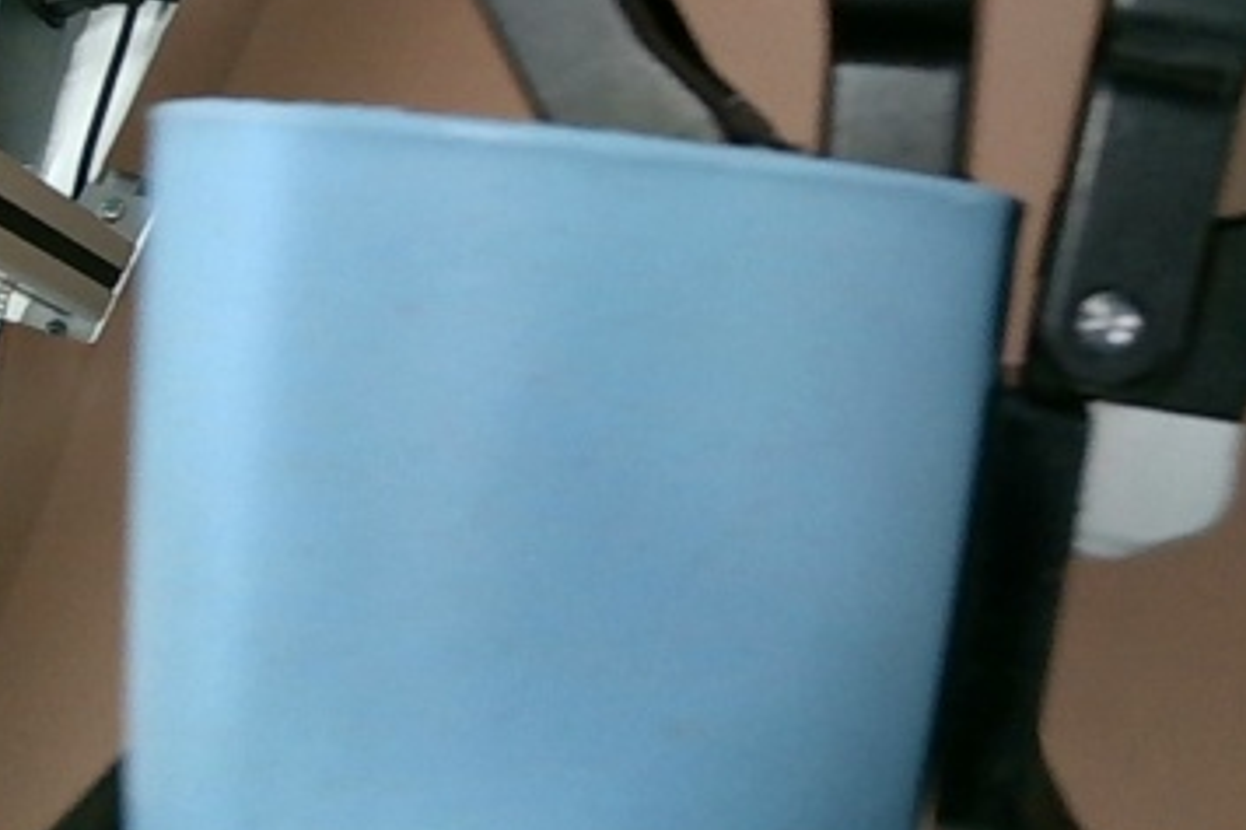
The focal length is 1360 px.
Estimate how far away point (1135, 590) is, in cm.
44.5
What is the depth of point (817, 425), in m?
0.10
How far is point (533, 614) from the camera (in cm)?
9.4
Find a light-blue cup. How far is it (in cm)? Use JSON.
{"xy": [554, 457], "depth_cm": 9.3}
